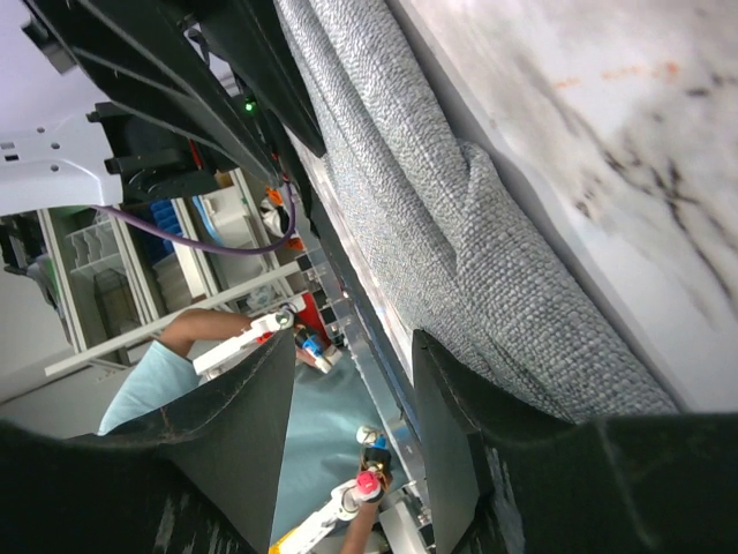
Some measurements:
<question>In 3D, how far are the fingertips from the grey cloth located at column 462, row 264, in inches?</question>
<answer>2.8 inches</answer>
